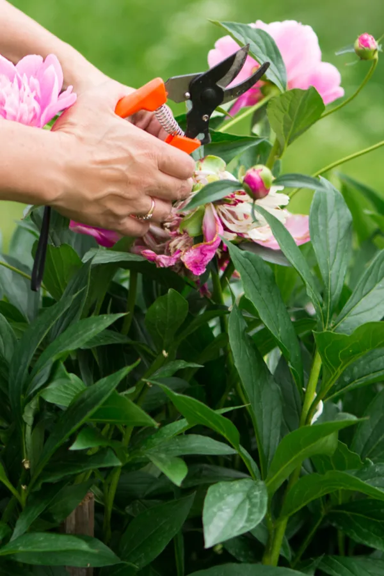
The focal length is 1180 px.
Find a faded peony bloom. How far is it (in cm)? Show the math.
Pixel: (208, 225)
Edge pixels: (72, 229), (304, 216)
Apparent size = √((304 − 72)² + (229 − 216)²) = 232 px
Physical size ≈ 16.1 cm
Distance from the camera = focal length × physical size ÷ apparent size = 1180 × 16.1 ÷ 232 = 81.9 cm
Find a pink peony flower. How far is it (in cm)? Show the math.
Pixel: (292, 57)
Edge pixels: (209, 52), (337, 70)
Apparent size = √((337 − 209)² + (70 − 52)²) = 129 px
Physical size ≈ 10.0 cm
Distance from the camera = focal length × physical size ÷ apparent size = 1180 × 10.0 ÷ 129 = 91.5 cm
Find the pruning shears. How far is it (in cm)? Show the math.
Pixel: (196, 117)
Edge pixels: (31, 282), (248, 48)
Apparent size = √((248 − 31)² + (282 − 48)²) = 319 px
Physical size ≈ 22.7 cm
Distance from the camera = focal length × physical size ÷ apparent size = 1180 × 22.7 ÷ 319 = 84.0 cm
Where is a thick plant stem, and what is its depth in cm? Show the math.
Pixel: (295, 475)
Edge pixels: (270, 565), (316, 350)
Apparent size = √((316 − 270)² + (565 − 350)²) = 220 px
Physical size ≈ 15.0 cm
Distance from the camera = focal length × physical size ÷ apparent size = 1180 × 15.0 ÷ 220 = 80.5 cm
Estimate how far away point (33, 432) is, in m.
0.78
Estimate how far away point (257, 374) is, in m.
0.80
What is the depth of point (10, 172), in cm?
76.0
